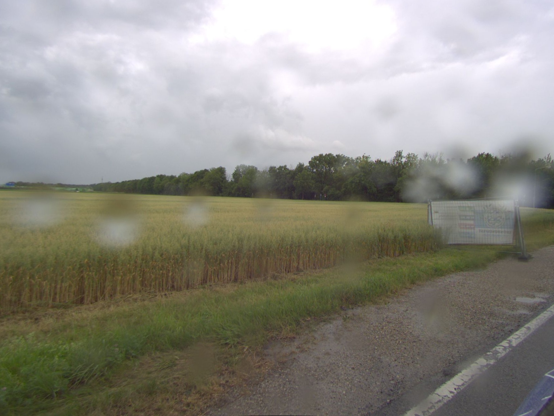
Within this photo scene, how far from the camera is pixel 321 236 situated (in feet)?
30.8

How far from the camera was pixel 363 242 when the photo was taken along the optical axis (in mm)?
10380

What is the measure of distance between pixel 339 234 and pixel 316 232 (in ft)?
2.44

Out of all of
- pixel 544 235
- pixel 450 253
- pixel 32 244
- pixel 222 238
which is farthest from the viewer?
pixel 544 235

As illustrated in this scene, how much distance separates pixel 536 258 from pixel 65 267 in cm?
1318

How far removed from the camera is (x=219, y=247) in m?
7.45

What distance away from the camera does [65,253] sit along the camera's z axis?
586cm

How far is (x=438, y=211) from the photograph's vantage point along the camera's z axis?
1429 cm

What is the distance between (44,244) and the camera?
631 cm

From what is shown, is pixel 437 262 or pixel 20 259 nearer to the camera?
pixel 20 259

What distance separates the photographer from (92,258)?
598cm

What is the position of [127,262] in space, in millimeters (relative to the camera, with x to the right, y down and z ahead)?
(-2624, 925, 6092)

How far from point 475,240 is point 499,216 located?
4.36 feet

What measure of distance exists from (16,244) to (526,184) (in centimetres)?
8389

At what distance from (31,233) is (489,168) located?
8339 centimetres

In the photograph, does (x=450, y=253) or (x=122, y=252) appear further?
(x=450, y=253)

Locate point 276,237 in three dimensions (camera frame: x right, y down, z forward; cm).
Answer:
(-1, 71, 848)

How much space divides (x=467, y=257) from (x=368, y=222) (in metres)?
3.91

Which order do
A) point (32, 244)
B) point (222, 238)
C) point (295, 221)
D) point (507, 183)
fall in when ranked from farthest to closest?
point (507, 183) → point (295, 221) → point (222, 238) → point (32, 244)

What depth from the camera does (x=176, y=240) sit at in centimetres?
752

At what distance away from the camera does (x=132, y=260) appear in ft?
20.2

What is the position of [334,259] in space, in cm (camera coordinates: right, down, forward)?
(161, 138, 965)

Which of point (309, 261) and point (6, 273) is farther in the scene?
point (309, 261)
